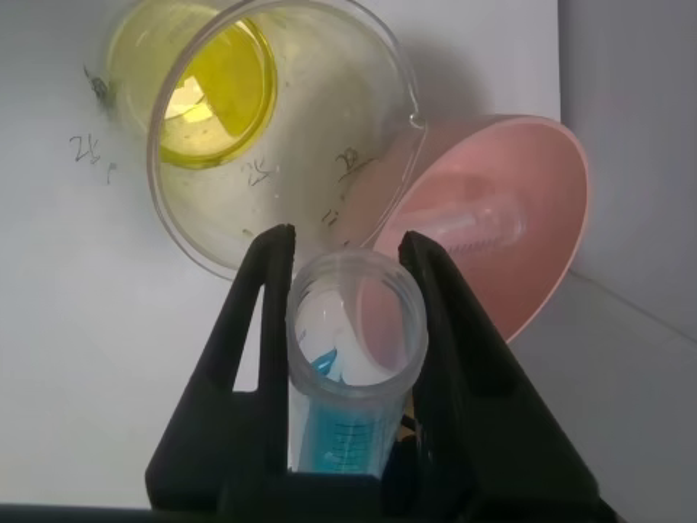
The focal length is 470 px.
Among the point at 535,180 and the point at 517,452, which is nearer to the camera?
the point at 517,452

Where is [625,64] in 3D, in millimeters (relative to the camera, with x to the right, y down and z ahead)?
(155, -111, 279)

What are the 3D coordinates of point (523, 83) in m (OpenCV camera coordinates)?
(0.108, -0.111, 0.305)

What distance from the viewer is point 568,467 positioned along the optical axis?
0.230ft

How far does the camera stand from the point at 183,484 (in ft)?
0.205

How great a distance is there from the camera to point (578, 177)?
0.261 metres

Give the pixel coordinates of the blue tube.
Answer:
(346,392)

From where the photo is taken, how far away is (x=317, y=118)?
24.2 cm

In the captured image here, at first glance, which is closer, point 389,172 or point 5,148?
point 5,148

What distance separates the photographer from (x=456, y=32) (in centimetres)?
26.1

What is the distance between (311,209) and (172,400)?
0.145 m

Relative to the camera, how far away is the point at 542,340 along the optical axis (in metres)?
0.547

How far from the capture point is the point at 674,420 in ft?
1.412

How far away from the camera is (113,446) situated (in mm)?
274

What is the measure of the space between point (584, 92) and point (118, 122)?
0.279m

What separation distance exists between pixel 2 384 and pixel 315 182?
192 millimetres

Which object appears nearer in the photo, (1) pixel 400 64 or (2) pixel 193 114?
(2) pixel 193 114

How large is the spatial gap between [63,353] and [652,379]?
17.88 inches
